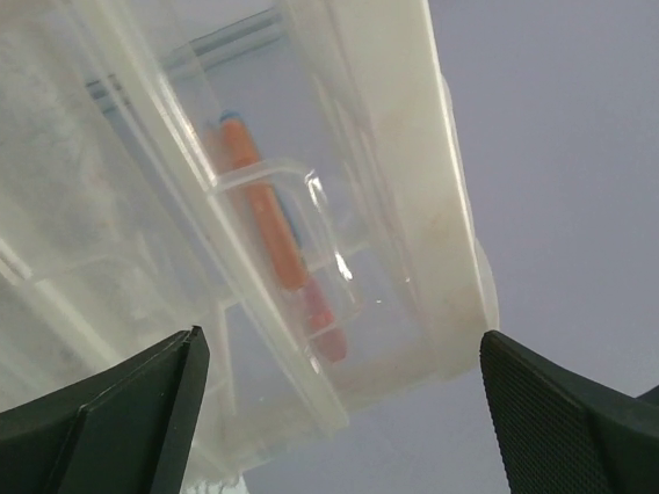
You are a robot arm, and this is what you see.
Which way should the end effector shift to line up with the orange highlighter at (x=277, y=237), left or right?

Left.

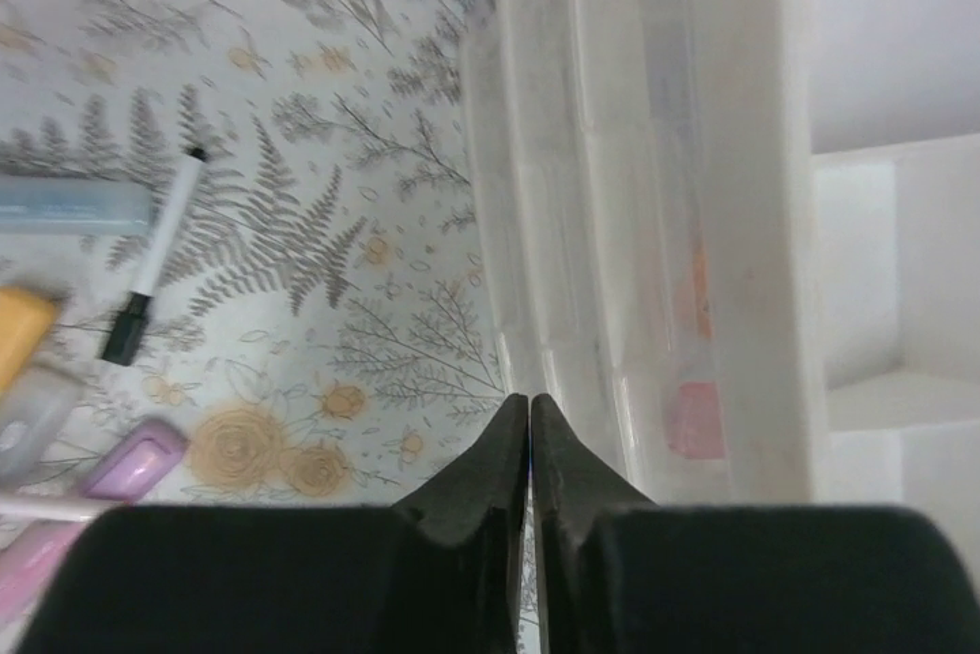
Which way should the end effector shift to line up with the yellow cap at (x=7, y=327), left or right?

Left.

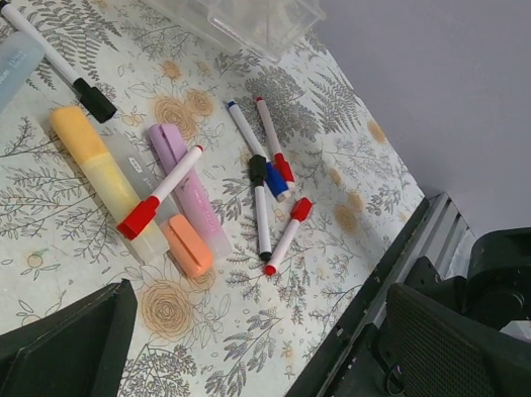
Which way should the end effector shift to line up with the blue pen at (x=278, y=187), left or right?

Right.

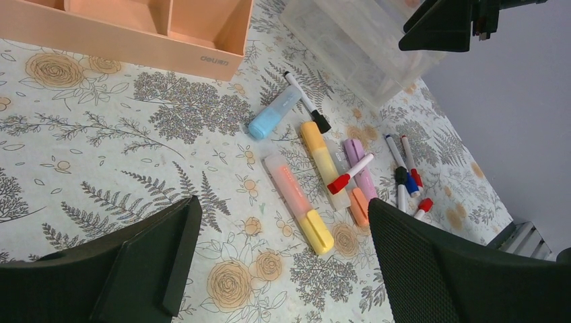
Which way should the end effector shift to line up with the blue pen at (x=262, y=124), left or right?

Left.

